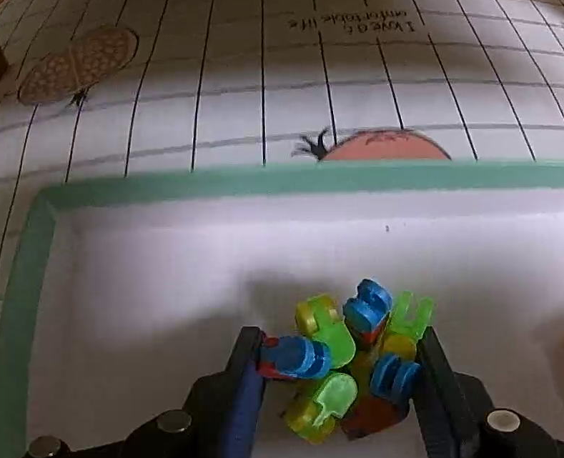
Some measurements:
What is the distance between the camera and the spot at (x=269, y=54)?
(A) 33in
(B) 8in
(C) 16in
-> B
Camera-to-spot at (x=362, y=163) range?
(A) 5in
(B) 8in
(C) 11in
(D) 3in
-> A
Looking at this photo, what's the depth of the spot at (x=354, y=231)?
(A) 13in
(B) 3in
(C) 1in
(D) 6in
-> D
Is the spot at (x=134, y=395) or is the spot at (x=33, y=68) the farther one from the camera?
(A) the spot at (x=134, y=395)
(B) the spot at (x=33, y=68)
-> B
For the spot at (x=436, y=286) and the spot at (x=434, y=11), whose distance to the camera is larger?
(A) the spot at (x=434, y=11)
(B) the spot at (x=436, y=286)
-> A
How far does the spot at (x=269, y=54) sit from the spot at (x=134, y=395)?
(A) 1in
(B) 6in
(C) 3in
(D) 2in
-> B
